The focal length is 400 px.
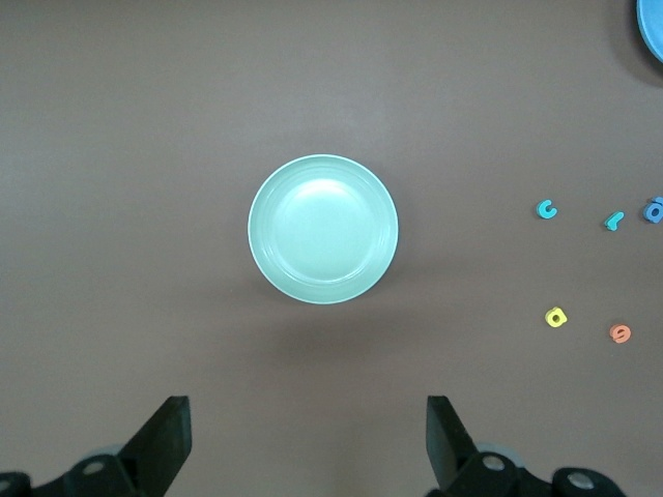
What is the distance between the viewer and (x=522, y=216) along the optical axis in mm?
551

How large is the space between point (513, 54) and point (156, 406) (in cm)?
70.0

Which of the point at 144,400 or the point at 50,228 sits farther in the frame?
the point at 144,400

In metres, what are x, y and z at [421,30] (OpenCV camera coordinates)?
(0.111, -0.287, 0.514)

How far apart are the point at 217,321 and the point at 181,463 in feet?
1.473

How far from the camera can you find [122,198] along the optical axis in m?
0.547

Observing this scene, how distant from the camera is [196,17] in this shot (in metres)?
0.512

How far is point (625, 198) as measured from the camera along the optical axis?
1.793 ft

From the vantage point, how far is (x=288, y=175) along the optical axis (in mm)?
531

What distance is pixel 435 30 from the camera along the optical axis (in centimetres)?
51.4

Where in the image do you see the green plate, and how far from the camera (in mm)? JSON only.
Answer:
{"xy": [323, 229], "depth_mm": 549}

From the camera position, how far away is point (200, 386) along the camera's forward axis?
0.589m

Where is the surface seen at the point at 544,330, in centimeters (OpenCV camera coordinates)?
(30.3, 11.2, 57.6)

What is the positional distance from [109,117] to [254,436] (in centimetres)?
49.6

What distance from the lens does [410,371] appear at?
1.920 ft

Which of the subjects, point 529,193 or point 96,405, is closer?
point 529,193

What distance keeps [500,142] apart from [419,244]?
0.573 ft
